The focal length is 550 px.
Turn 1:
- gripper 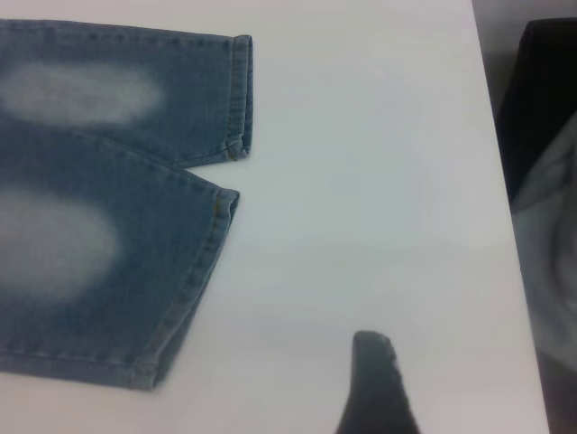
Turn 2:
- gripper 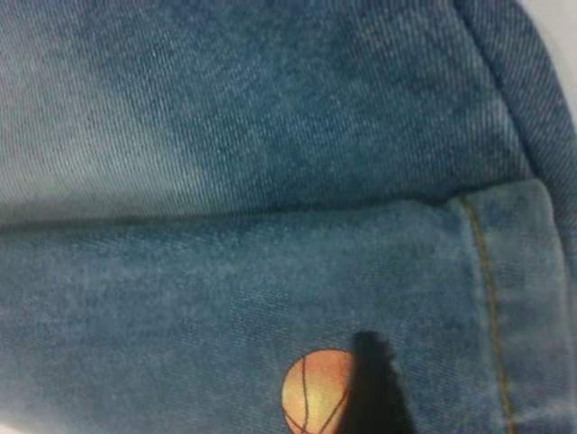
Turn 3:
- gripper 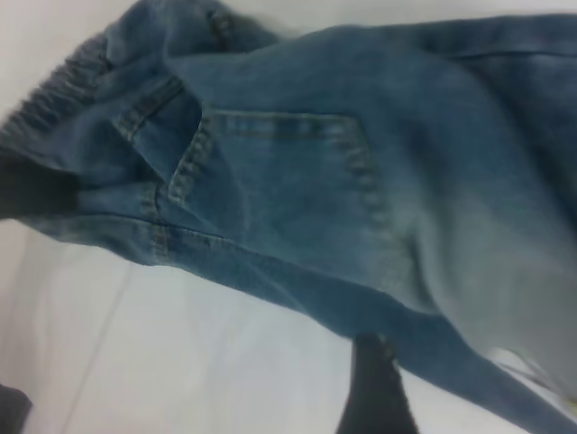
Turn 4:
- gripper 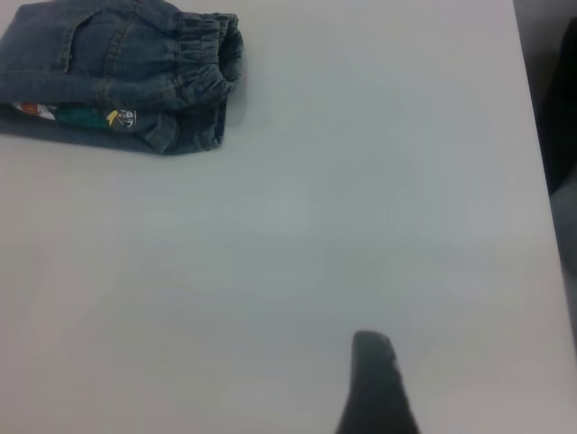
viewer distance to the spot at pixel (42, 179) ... 527 mm.
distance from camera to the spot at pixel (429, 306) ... 447 mm.
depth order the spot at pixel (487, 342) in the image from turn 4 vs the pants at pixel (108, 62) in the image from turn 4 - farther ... The pants at pixel (108, 62) in the image from turn 4.
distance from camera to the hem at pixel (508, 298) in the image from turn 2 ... 173 mm.
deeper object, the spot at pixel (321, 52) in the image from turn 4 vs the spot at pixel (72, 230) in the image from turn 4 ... The spot at pixel (321, 52) in the image from turn 4.
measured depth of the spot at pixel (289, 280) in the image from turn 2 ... 173 mm.
